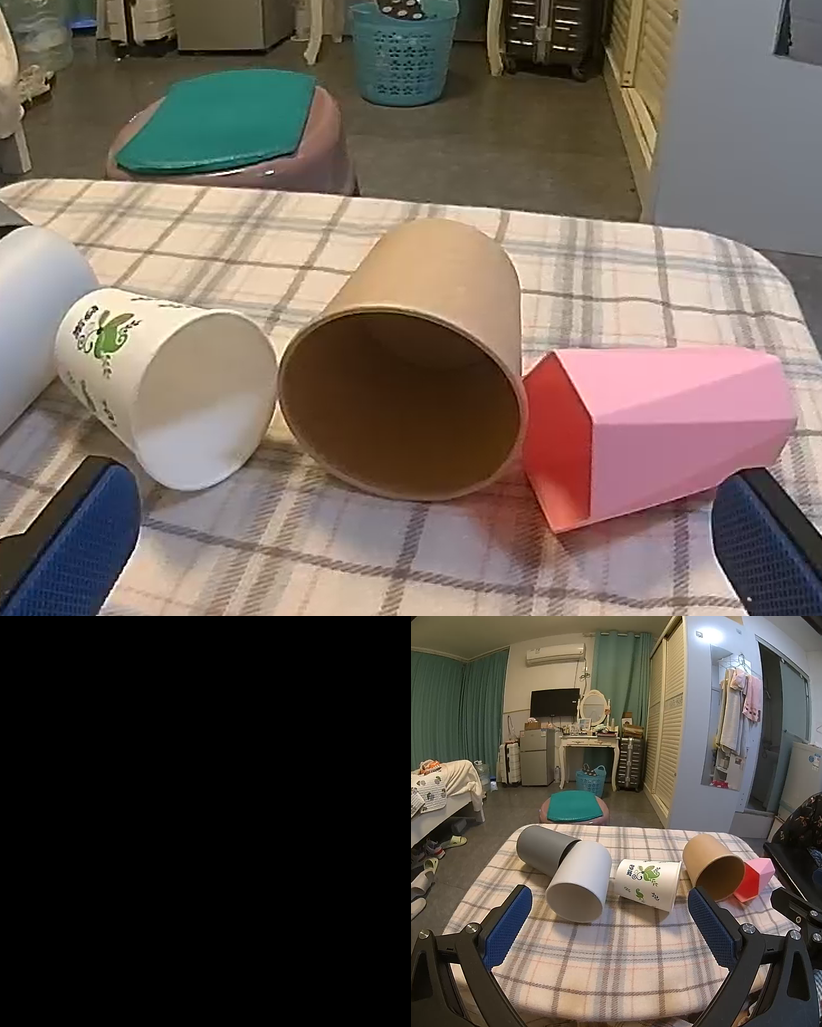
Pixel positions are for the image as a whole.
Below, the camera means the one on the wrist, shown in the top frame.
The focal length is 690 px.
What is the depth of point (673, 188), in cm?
138.5
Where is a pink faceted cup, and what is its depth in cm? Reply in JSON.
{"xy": [654, 433], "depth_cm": 21.3}
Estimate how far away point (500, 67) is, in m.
2.434
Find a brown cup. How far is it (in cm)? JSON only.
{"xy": [417, 365], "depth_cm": 31.2}
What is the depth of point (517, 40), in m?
2.394
